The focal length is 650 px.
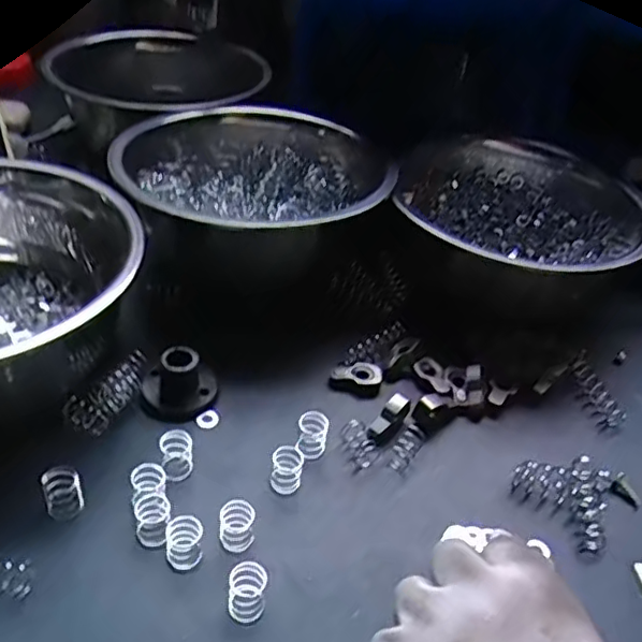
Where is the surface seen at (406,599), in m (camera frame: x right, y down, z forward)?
(0.033, 0.108, 0.252)

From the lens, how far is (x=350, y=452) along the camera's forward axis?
348mm

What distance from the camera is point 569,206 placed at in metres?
0.497

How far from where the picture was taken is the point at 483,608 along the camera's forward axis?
224mm

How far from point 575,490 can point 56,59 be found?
0.497 m

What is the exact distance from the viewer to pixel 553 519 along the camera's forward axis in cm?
33.3

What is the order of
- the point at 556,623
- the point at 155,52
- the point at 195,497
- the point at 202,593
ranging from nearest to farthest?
the point at 556,623 < the point at 202,593 < the point at 195,497 < the point at 155,52

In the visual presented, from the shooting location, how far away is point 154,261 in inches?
16.84

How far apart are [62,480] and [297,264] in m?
0.210

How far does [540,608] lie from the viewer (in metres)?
0.219

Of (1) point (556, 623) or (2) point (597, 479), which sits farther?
(2) point (597, 479)

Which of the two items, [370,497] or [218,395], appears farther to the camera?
[218,395]

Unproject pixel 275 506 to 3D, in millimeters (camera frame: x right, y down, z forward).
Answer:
(-22, 91, 321)

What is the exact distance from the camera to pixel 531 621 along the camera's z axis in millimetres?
216

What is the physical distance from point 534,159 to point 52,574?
43.0cm

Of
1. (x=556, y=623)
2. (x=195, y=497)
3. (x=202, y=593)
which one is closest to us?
(x=556, y=623)

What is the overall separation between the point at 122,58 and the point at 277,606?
46.3 centimetres

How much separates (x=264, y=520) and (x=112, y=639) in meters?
0.082

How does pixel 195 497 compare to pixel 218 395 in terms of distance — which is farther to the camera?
pixel 218 395

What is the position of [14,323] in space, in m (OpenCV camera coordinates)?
(-0.180, 0.002, 0.382)

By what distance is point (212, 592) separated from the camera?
0.284 meters

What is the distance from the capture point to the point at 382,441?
354 mm

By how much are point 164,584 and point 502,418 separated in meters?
0.213
